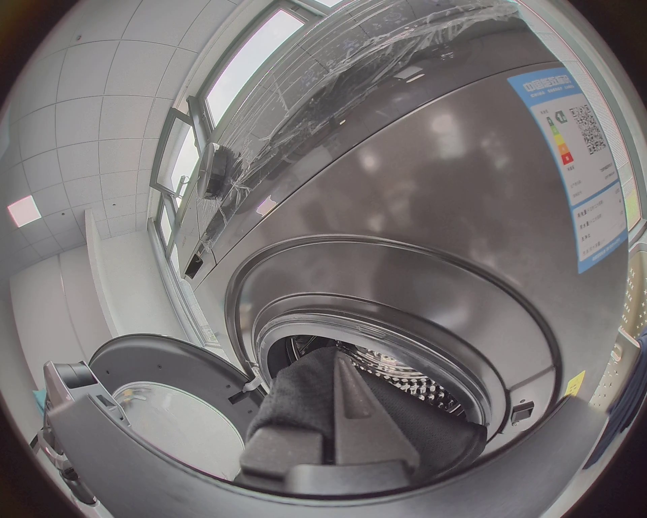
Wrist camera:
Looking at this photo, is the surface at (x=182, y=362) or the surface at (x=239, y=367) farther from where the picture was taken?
surface at (x=239, y=367)
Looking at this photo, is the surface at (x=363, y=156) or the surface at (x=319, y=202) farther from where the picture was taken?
surface at (x=319, y=202)
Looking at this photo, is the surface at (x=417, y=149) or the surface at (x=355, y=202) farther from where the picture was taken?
surface at (x=355, y=202)
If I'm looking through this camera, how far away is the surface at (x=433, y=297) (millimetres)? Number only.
94
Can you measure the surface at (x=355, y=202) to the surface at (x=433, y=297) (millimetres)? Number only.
74
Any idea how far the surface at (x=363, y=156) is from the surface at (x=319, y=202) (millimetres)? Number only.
38
